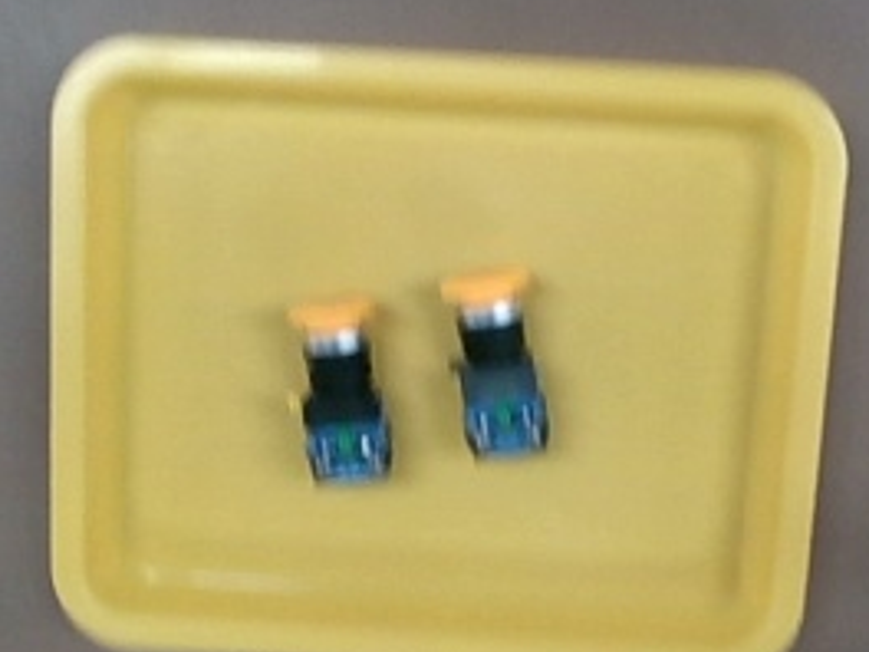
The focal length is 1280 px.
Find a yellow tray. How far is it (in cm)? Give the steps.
Pixel: (241, 182)
Endpoints: (54, 341), (824, 382)
Apparent size = √((824 - 54)² + (382 - 341)²) = 771 px
True size ≈ 33.2 cm
Distance from the camera = focal length × true size / apparent size = 1280 × 33.2 / 771 = 55.1 cm
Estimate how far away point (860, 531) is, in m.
0.581
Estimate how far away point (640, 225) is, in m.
0.562
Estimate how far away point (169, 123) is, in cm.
55.6
